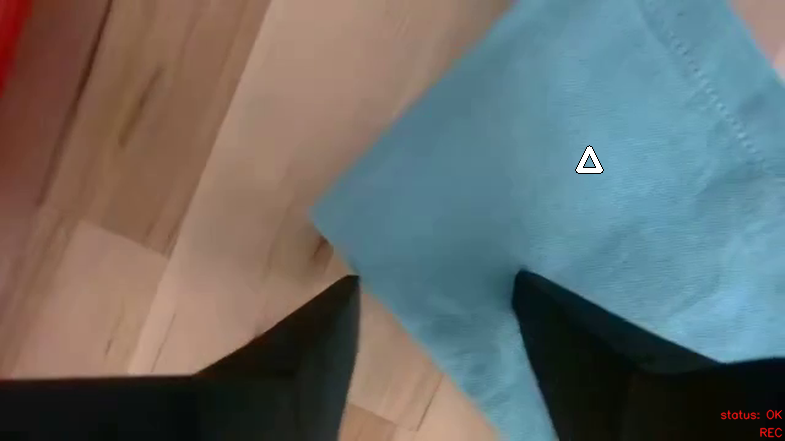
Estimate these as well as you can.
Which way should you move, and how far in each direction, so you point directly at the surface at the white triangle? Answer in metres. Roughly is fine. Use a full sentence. Aiming the tool tip at the surface at the white triangle without moving forward requires 0.03 m right and 0.04 m up.
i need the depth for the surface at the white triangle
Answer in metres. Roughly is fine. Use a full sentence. The surface at the white triangle sits 0.09 m from the camera.
